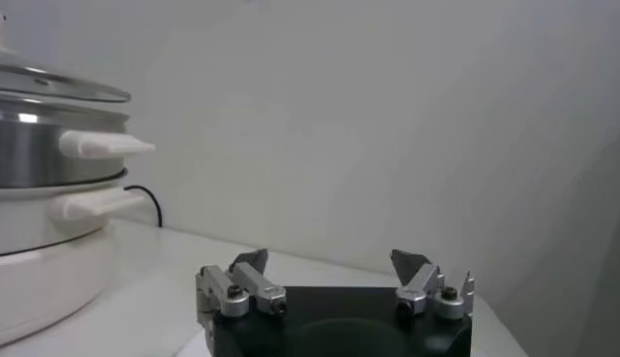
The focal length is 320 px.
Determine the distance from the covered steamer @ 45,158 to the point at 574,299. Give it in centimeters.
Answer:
Best guess: 74.1 centimeters.
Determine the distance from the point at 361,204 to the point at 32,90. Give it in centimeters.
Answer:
Best guess: 46.7 centimeters.
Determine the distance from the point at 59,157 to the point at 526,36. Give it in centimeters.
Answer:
Best guess: 64.4 centimeters.
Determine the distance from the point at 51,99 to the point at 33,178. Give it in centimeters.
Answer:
Best guess: 6.7 centimeters.
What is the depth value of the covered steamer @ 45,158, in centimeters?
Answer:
Somewhere near 26.9 centimeters.
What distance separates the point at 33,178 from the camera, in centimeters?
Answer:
The point at 33,178 sits about 26.4 centimeters away.
